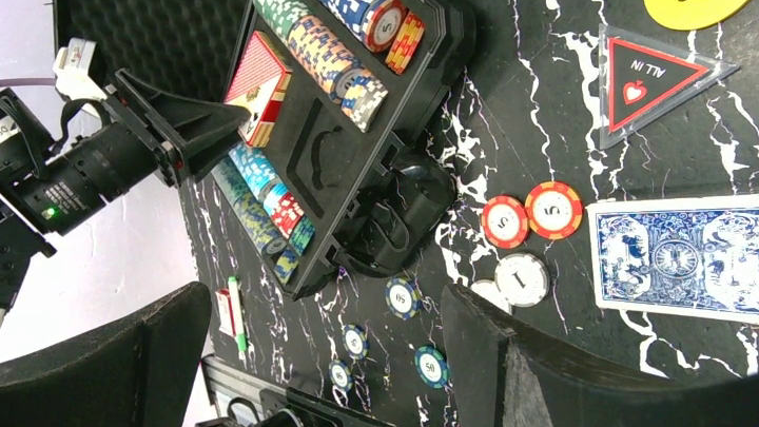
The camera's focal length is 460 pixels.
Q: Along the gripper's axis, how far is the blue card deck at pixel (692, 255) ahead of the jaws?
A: Approx. 2.5 in.
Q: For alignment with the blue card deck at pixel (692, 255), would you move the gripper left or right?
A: Right, as far as I can tell.
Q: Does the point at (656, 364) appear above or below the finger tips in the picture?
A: In the picture, the point at (656, 364) is below the finger tips.
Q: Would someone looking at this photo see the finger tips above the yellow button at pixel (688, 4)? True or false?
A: False.
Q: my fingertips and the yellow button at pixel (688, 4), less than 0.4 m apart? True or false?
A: True.
